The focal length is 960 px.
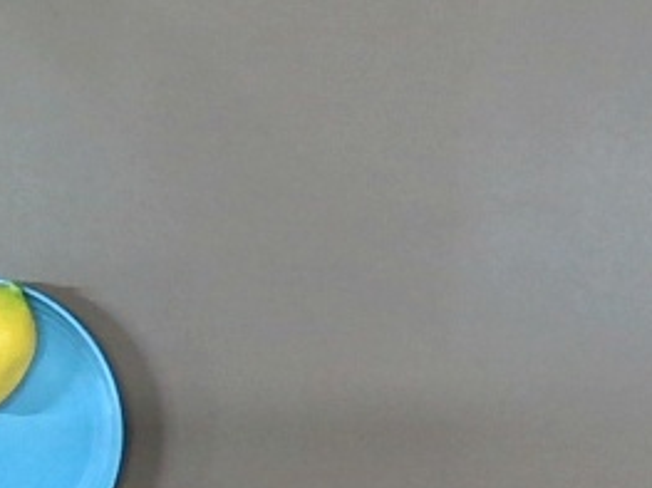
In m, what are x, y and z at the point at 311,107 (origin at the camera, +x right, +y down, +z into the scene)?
(-0.008, -0.089, 0.648)

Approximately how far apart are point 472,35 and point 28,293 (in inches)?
13.17

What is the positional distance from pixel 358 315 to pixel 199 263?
0.112m

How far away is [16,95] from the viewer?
0.699m

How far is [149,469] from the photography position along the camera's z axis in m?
0.663

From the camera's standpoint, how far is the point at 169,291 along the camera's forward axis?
666 mm

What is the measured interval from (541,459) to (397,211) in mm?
186

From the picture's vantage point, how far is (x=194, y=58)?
670 mm

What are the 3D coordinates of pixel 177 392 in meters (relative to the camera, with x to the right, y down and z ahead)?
(-0.097, 0.100, 0.661)

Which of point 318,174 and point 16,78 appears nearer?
point 318,174

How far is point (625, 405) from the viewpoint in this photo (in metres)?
0.588

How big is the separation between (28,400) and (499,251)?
0.328 meters

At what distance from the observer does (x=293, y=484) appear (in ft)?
2.096

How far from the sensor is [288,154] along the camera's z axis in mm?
651

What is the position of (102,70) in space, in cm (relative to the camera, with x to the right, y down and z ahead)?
(-14.5, -11.5, 68.5)

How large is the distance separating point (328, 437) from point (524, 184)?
0.209 meters

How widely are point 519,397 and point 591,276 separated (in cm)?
9.1

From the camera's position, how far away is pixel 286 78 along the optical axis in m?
0.654

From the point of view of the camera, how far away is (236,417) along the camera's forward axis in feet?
2.135
